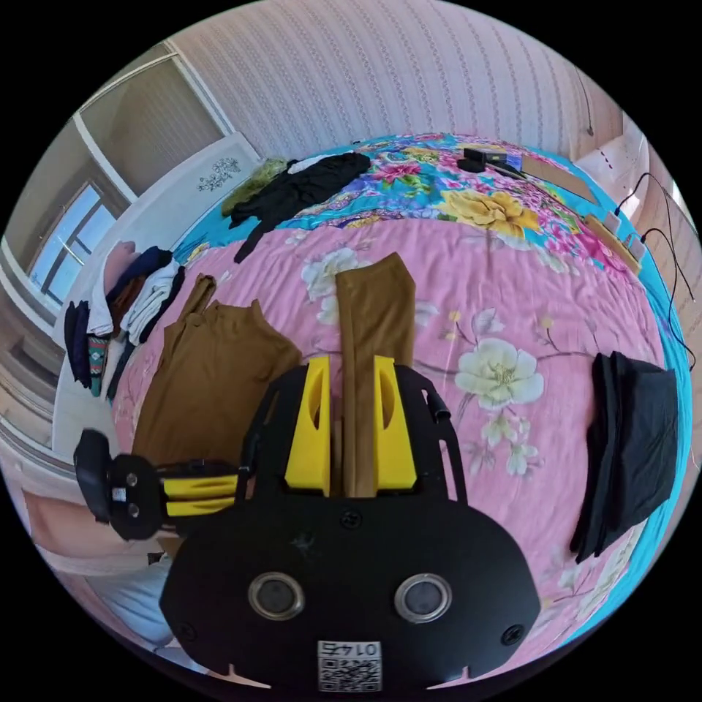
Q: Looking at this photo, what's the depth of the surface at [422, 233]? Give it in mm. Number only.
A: 289
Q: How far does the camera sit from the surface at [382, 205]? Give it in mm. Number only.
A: 375
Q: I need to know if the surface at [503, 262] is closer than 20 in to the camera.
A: Yes
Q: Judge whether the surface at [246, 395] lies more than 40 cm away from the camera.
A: No
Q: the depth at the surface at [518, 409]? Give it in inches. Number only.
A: 6.1
